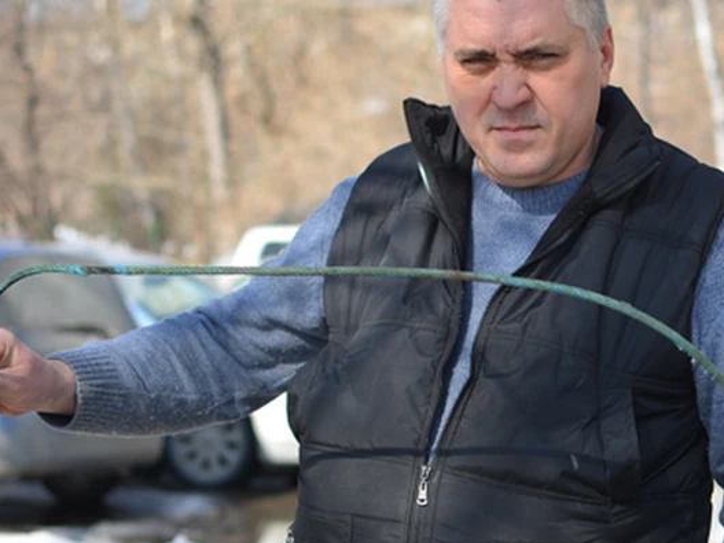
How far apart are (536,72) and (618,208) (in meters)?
0.26

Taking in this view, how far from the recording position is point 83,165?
105 ft

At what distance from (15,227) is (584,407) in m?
18.4

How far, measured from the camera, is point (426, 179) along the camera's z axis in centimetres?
251

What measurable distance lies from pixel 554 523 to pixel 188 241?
96.7 feet

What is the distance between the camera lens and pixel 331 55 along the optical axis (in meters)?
31.4

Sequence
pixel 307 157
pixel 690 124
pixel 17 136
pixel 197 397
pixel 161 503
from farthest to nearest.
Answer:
pixel 690 124 > pixel 307 157 > pixel 17 136 > pixel 161 503 > pixel 197 397

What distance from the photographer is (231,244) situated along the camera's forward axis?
23504mm

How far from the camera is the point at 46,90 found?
2170 centimetres

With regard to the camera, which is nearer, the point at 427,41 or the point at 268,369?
the point at 268,369

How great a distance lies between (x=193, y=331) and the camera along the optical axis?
2.64 metres

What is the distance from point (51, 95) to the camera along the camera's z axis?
22.1 meters

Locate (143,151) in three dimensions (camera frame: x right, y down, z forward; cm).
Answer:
(-518, -283, 3529)

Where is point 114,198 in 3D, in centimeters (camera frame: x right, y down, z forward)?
(-584, -172, 3509)

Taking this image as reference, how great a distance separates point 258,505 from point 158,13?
21940 millimetres

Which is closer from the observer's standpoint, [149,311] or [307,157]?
[149,311]

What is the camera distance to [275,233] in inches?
439

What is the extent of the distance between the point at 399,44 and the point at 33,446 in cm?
2348

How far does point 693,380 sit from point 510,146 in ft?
1.57

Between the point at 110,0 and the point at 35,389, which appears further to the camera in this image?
the point at 110,0

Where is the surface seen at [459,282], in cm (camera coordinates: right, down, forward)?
(16, 2, 235)

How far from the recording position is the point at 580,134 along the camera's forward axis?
2.42m

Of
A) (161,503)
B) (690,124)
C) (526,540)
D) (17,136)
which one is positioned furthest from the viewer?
(690,124)
